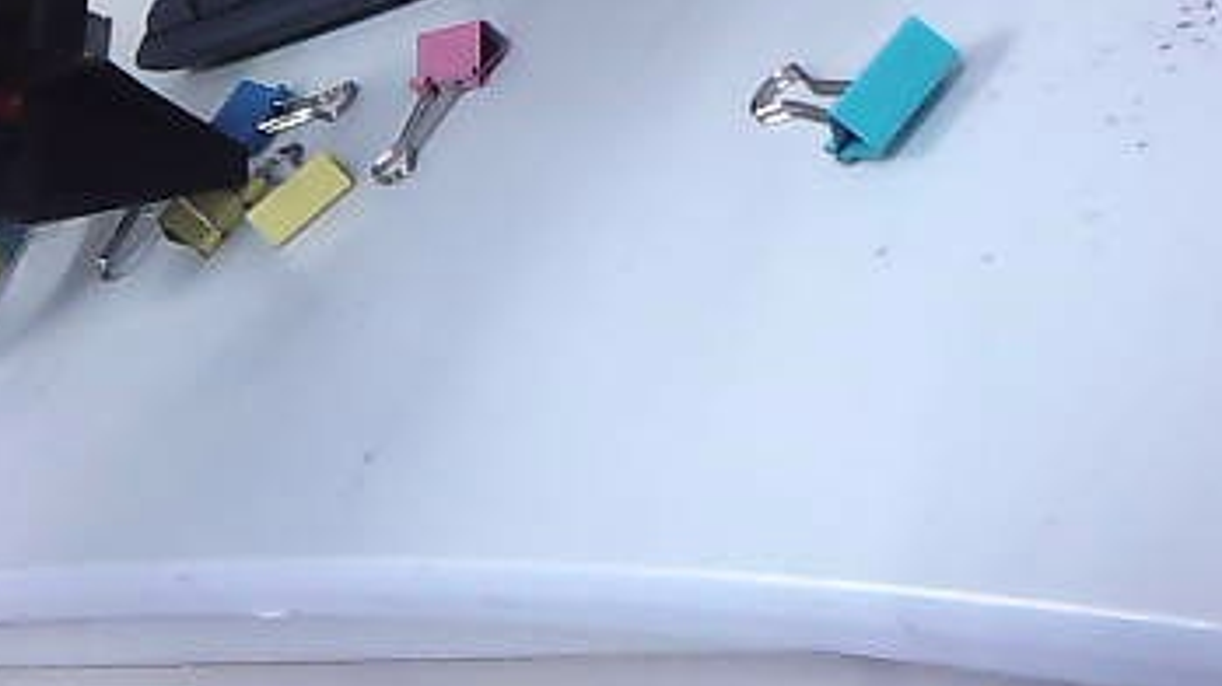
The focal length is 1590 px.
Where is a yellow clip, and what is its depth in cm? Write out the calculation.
Location: (320, 183)
Edge pixels: (259, 233), (339, 165)
Span in pixels = sqrt((339 - 259)^2 + (233 - 165)^2) = 105 px
True span: about 2.7 cm
Distance = focal length * true span / span in pixels = 1590 * 2.7 / 105 = 40.9 cm
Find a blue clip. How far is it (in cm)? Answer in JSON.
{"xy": [873, 106], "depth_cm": 28.4}
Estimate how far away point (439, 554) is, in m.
0.276
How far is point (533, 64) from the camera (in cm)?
39.8
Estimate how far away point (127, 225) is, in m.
0.460
